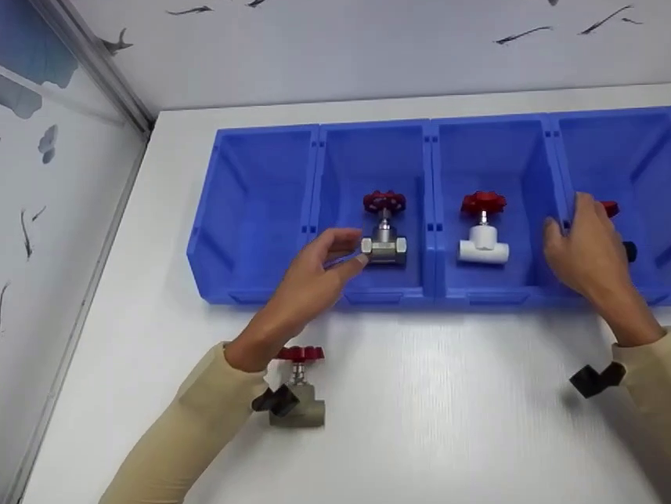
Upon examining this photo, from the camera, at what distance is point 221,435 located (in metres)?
0.394

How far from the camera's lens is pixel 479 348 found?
51.5 centimetres

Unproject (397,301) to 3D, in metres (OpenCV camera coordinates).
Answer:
(0.079, 0.063, 0.525)

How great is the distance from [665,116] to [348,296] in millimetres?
459

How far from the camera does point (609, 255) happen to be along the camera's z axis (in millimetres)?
406

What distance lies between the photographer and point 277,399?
42.2 cm

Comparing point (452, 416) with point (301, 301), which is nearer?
point (301, 301)

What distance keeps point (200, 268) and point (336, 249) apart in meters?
0.182

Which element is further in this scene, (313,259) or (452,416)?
(452,416)

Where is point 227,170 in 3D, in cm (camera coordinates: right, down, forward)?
(-15.7, -11.9, 61.8)

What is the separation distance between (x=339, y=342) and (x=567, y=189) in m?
0.340

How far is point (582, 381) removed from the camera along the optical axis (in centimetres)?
42.4

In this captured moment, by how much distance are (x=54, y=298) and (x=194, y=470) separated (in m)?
0.425

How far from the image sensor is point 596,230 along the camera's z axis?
42.4cm

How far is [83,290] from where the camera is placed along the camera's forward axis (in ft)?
2.332

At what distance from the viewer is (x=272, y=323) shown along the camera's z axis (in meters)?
0.391

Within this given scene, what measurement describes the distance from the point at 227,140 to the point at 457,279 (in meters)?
0.383

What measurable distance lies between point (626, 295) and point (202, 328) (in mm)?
517

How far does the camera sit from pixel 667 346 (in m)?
0.368

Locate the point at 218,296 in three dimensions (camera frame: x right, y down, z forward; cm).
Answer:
(-15.5, 6.0, 56.0)
